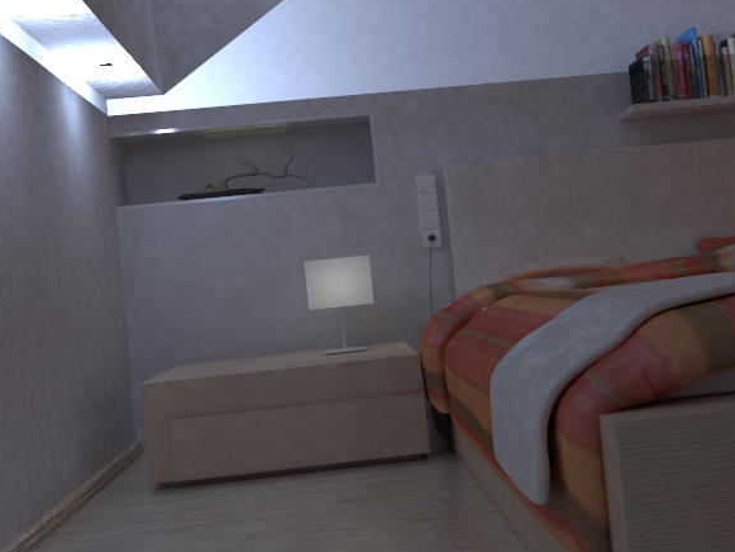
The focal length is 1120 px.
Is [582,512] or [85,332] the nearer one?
[582,512]

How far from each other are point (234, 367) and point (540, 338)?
1.95 meters

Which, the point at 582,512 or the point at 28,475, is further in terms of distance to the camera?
the point at 28,475

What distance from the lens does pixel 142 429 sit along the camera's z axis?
173 inches

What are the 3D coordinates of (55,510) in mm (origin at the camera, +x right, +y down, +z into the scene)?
(-825, 620, 3045)

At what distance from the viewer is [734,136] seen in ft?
14.7

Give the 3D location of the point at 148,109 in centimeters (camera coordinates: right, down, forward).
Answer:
(-85, -65, 441)

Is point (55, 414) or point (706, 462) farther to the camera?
point (55, 414)

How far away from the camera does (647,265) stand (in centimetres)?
352

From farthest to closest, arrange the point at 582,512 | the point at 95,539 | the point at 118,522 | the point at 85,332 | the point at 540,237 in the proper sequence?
1. the point at 540,237
2. the point at 85,332
3. the point at 118,522
4. the point at 95,539
5. the point at 582,512

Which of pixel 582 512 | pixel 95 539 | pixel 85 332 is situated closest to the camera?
pixel 582 512

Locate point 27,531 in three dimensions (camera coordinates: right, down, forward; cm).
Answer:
(-82, 62, 279)

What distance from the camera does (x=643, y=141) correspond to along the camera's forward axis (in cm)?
447

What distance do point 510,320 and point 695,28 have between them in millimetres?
2230

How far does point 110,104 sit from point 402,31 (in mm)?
1181

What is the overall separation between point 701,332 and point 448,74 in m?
3.07

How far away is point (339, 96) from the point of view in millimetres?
4434

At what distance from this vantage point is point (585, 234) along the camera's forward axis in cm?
436

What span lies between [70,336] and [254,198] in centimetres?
118

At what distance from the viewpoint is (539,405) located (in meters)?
1.64

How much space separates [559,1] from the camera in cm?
447

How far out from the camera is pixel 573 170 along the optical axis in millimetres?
4359

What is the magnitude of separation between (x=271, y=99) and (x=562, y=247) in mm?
1283
